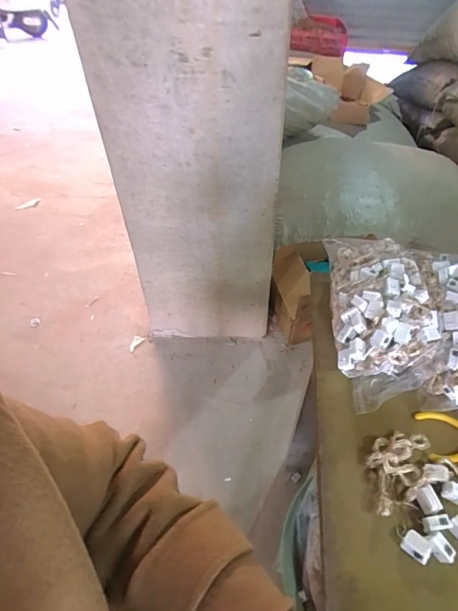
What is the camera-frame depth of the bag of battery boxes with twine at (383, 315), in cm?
54.9
